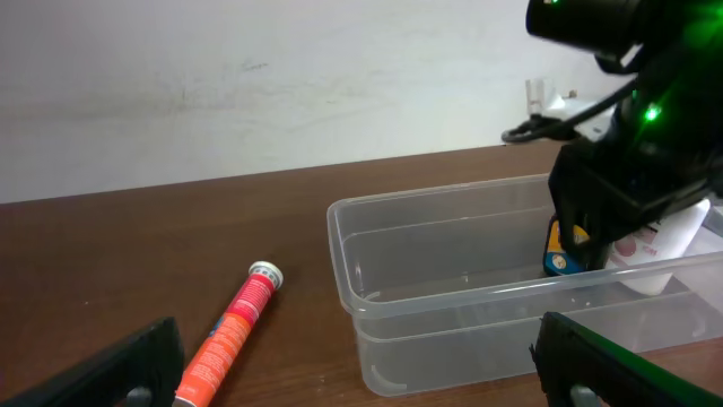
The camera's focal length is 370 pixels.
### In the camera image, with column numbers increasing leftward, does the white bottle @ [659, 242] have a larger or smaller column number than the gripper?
smaller

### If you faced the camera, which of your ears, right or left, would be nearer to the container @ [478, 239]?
left

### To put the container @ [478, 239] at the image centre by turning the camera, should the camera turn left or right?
right

